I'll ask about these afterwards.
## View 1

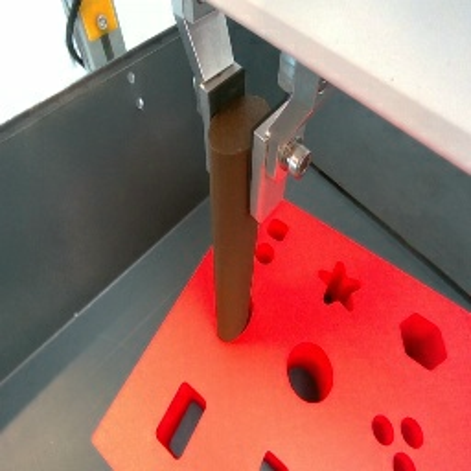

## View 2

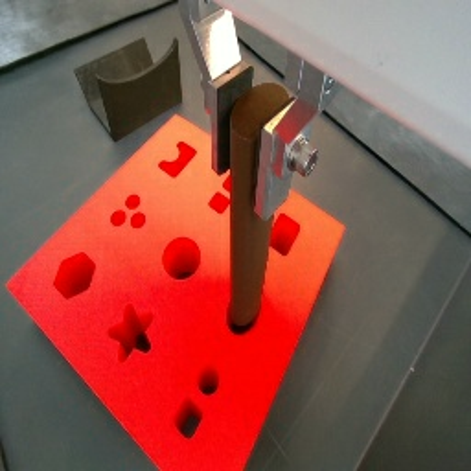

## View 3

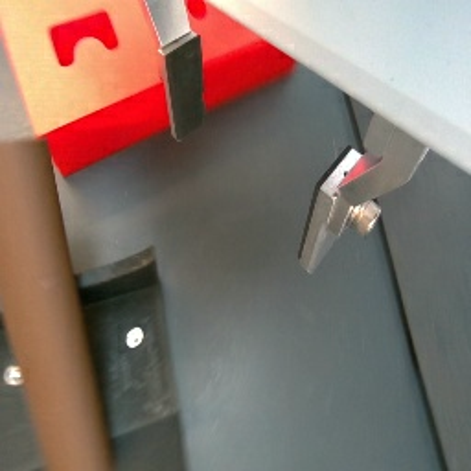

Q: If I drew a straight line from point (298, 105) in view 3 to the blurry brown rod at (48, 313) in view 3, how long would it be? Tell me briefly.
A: 9.8 inches or so.
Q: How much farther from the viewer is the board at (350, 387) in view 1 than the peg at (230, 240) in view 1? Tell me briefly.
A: Looks like 2.6 inches.
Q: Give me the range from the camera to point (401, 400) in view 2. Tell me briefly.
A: 10.3 inches or so.
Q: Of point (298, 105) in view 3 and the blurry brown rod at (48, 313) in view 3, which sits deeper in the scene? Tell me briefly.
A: Point (298, 105) in view 3, it's more distant.
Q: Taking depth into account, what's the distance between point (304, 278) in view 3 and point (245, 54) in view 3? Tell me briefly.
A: That's roughly 5.9 inches.
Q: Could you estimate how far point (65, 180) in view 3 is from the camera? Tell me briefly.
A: Maybe 8.9 inches.
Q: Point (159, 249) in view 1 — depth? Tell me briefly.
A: Maybe 13.3 inches.
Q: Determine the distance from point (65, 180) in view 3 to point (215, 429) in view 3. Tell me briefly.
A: Looks like 7.3 inches.
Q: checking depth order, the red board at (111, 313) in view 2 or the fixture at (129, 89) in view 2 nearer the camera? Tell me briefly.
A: The red board is nearer the lens.
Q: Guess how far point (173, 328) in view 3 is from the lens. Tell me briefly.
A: About 8.7 inches from the camera.
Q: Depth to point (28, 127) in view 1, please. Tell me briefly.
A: Maybe 8.9 inches.
